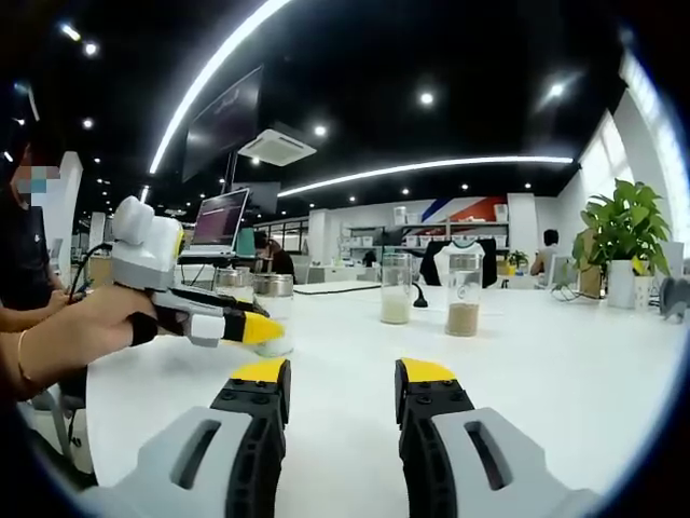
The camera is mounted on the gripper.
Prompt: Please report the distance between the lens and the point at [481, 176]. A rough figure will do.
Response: 407 cm

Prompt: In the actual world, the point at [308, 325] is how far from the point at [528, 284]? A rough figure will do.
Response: 265 cm

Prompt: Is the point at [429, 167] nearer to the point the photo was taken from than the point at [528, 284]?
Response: no

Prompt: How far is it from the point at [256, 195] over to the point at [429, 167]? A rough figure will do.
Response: 375 cm

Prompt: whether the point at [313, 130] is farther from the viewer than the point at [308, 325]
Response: yes

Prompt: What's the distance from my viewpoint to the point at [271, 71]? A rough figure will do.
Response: 180 cm

